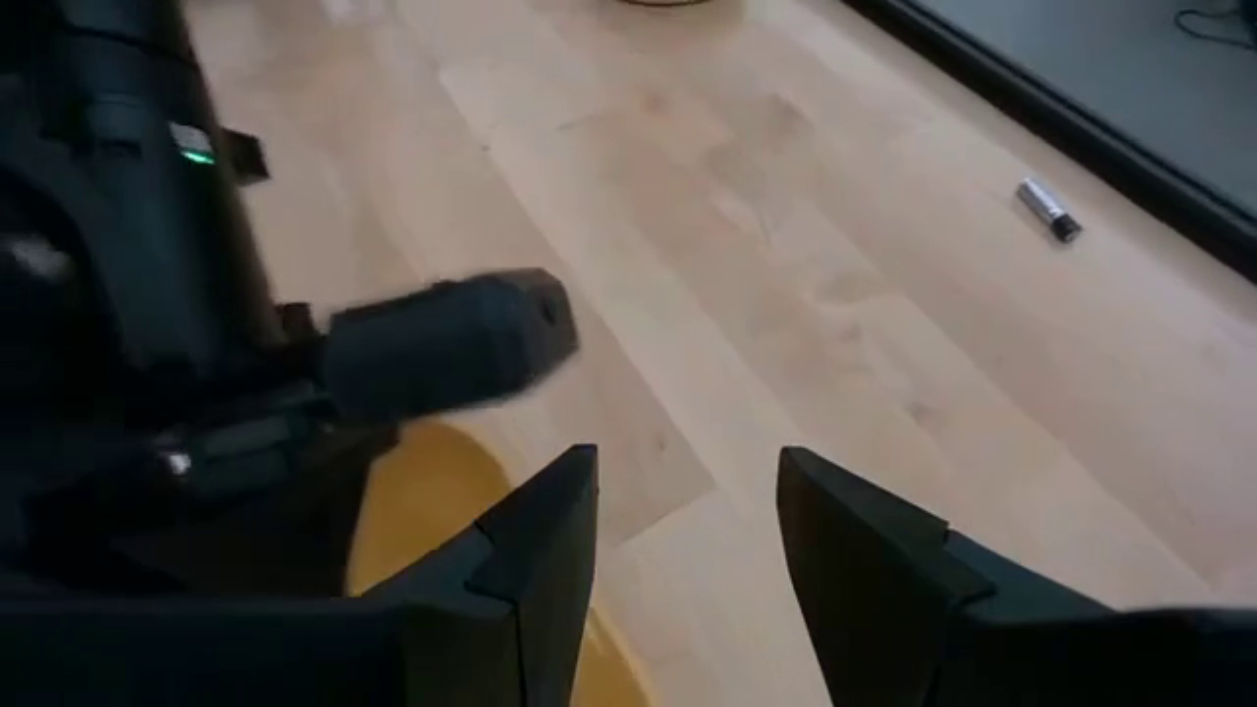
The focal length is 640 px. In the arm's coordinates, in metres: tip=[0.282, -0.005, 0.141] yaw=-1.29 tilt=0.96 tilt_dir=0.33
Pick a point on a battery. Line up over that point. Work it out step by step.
Battery: pixel (1036, 197)
Spot straight below the gripper: (694, 636)
Gap right in the picture ≈ 0.203 m
Gap up in the picture ≈ 0.227 m
Picture right, in the arm's axes = (cos(yaw), sin(yaw)) = (cos(-1.29), sin(-1.29)) = (0.277, -0.961)
Picture up, in the arm's axes = (-sin(yaw), cos(yaw)) = (0.961, 0.277)
Move = gap right · picture right + gap up · picture up = 0.203 · (0.277, -0.961) + 0.227 · (0.961, 0.277) = (0.274, -0.132) m
Target = tip + move = (0.282, -0.005) + (0.274, -0.132) = (0.556, -0.137) m
Length of the move = √(0.274² + (-0.132)²) = 0.304 m
Lined up to begin with (within 0.02 m)? 0.304 ≥ 0.02, so no
